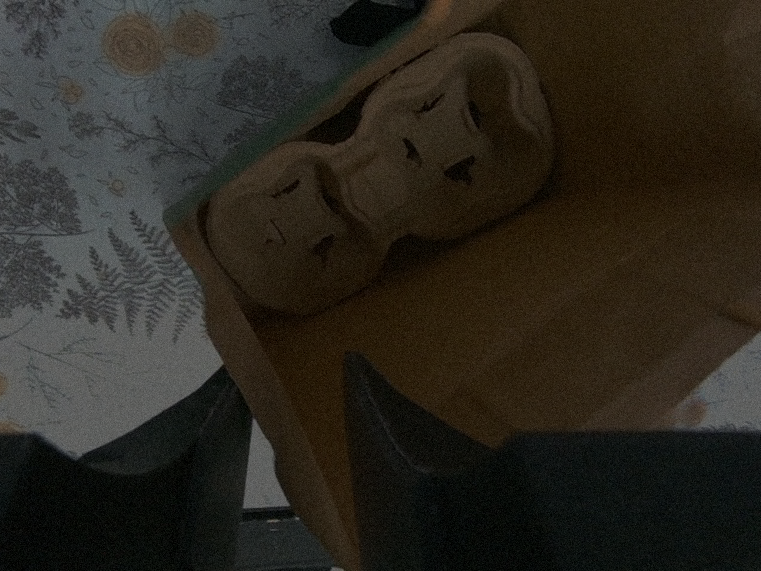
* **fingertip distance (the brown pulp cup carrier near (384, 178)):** 186 mm
